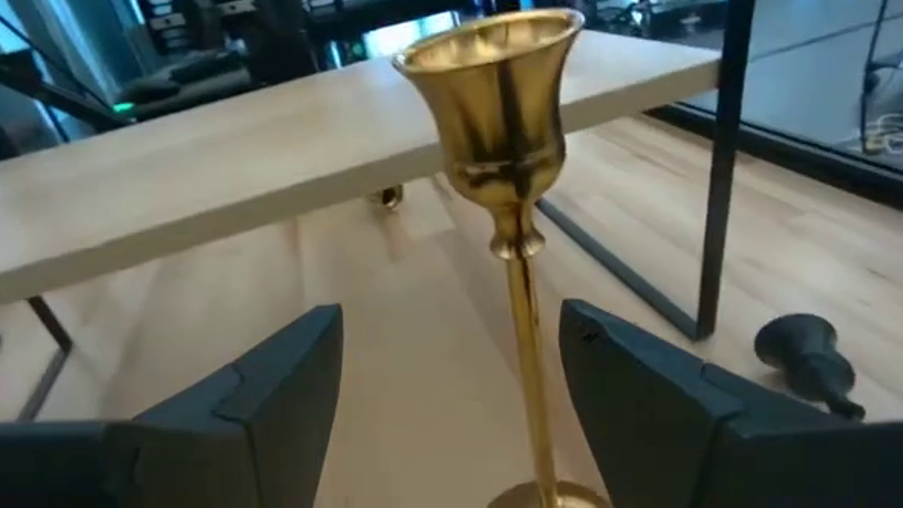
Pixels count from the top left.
Is the small knob left or right of the robot hand? Use a full sentence.
Answer: To reach the small knob, the hand has to go right.
If I'm looking through this camera, how far away is the small knob? Use a full sentence.
Answer: Relative to the camera, the small knob sits at a depth of 22.3 cm.
